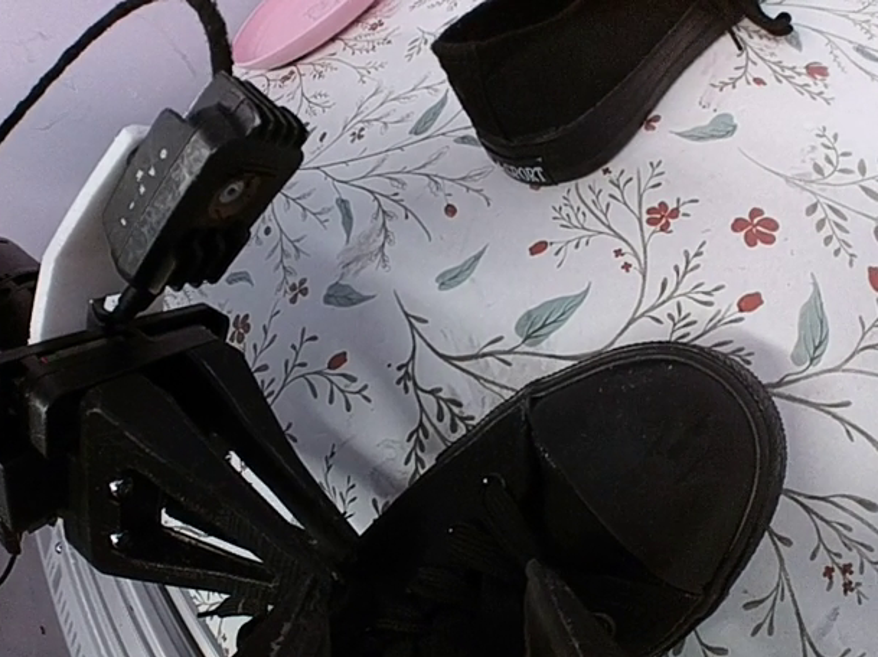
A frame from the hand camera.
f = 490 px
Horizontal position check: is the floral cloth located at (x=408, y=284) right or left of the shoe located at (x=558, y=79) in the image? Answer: left
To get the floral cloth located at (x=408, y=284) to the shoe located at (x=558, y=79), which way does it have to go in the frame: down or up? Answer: up
